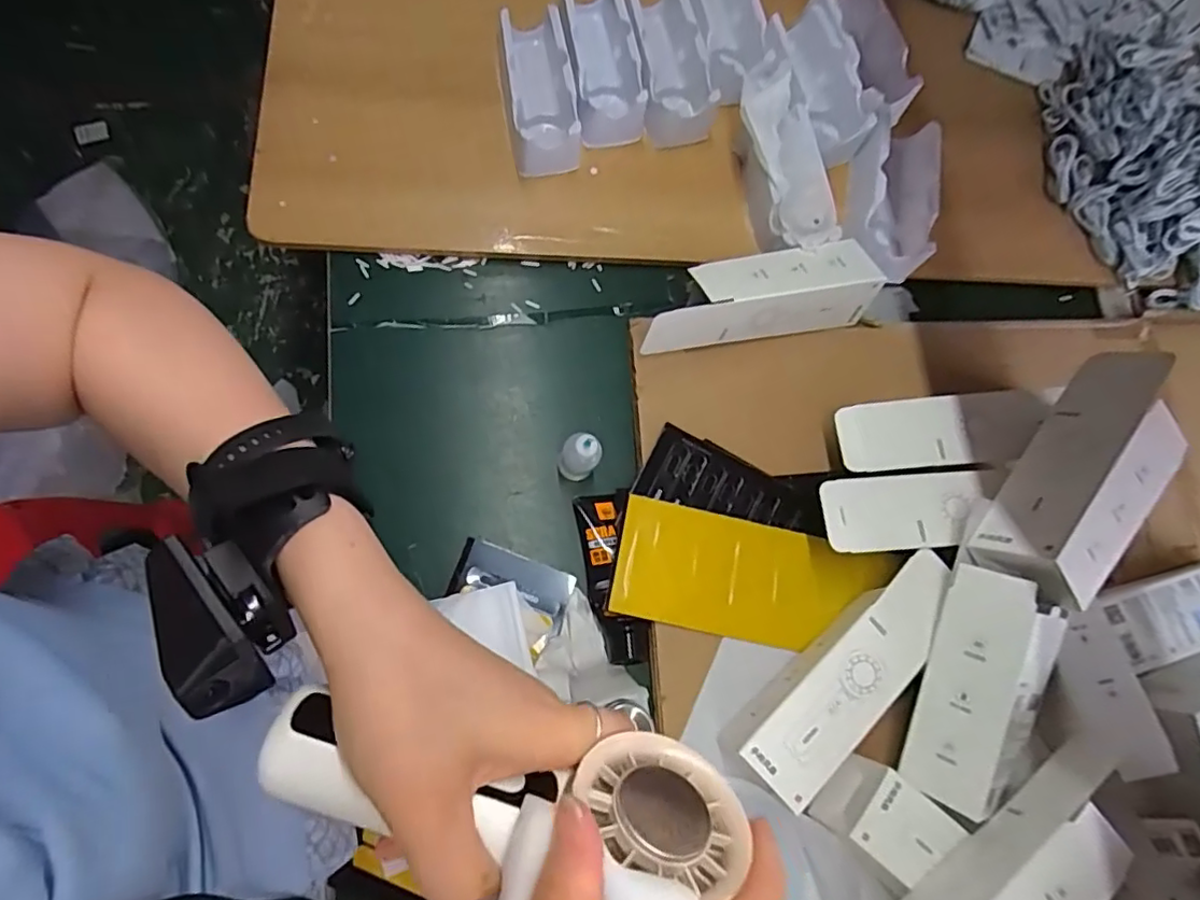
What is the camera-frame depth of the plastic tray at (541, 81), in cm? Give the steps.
Edges: (506, 10), (532, 178)
Actual size across the view ≈ 18.2 cm
Apparent size = √((532 - 506)² + (178 - 10)²) = 170 px
Focal length ≈ 640 px
Distance = focal length × actual size / apparent size = 640 × 18.2 / 170 = 68.5 cm
